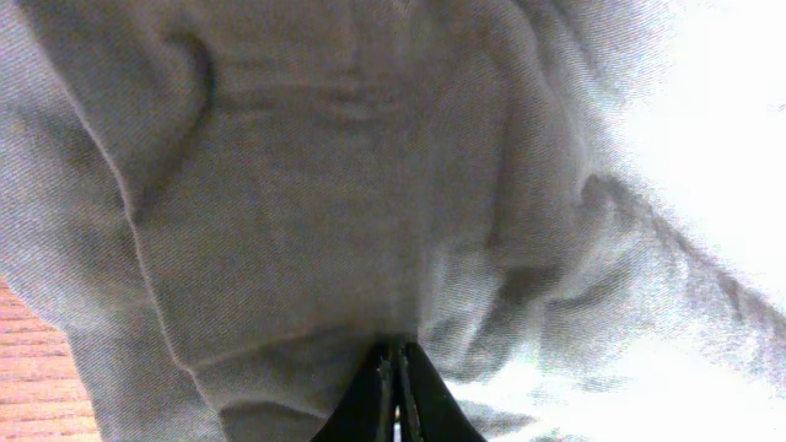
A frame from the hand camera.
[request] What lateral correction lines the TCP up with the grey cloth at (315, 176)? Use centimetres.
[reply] Left: 1.6 cm.
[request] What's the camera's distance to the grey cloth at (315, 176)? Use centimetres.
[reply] 8.1 cm.
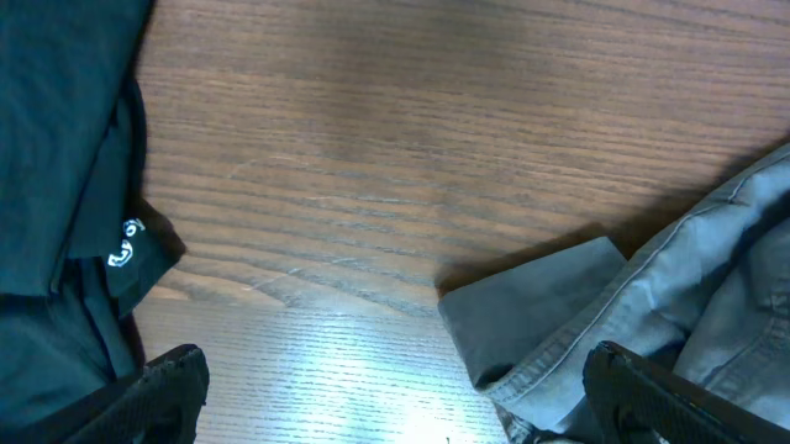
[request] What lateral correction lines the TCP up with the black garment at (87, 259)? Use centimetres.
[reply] Left: 18.2 cm.
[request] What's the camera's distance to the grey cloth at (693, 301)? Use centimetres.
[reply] 23.2 cm.
